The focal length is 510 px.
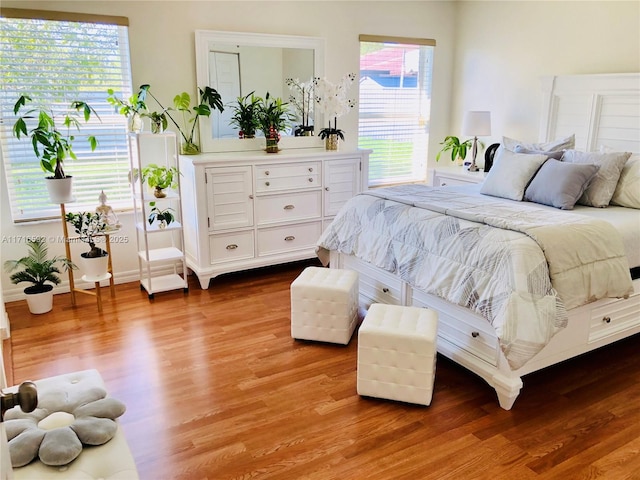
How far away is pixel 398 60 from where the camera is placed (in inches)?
200

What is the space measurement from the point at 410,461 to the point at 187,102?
2.96m

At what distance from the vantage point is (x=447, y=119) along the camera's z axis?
5496mm

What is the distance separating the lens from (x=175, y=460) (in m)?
2.12

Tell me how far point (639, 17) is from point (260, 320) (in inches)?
140

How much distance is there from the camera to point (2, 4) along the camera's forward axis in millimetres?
3361

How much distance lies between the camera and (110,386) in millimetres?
2664

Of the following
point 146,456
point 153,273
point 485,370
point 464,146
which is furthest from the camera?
point 464,146

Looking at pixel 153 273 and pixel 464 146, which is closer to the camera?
pixel 153 273

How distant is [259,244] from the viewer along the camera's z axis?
13.8 ft

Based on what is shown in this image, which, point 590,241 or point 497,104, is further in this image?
point 497,104

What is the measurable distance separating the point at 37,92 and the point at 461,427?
137 inches

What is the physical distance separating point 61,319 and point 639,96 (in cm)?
442

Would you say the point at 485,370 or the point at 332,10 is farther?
the point at 332,10

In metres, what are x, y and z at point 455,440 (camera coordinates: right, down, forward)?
(0.60, 0.89, 2.26)

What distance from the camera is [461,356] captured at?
2.71m

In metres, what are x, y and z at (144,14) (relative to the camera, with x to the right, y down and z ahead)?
(-1.33, -1.70, 3.83)

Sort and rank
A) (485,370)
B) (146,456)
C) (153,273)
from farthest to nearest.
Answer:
(153,273) → (485,370) → (146,456)

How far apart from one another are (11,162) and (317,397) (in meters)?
2.76

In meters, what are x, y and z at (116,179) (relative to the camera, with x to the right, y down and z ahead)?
(-1.61, -0.48, 4.01)

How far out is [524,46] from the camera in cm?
461

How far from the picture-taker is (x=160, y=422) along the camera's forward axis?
2369mm

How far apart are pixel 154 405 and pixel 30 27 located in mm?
2738
